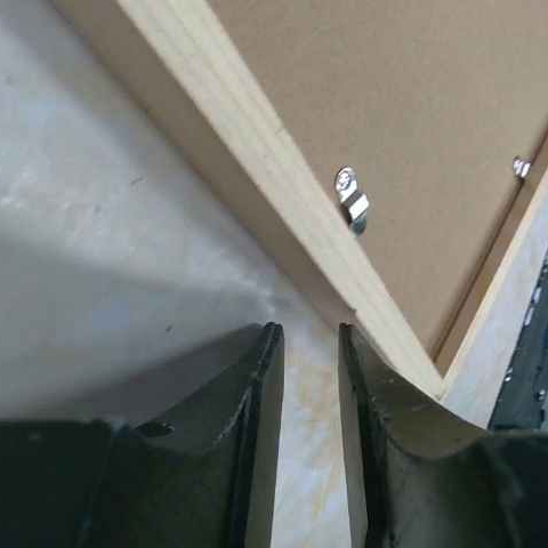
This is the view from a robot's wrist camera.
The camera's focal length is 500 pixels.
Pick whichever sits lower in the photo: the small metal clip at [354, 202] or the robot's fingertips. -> the robot's fingertips
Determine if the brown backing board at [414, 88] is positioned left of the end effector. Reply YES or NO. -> NO
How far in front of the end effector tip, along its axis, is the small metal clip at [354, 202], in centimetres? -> 3.3 centimetres
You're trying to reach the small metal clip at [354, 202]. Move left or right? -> right
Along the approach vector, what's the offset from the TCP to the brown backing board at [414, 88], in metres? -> 0.071 metres
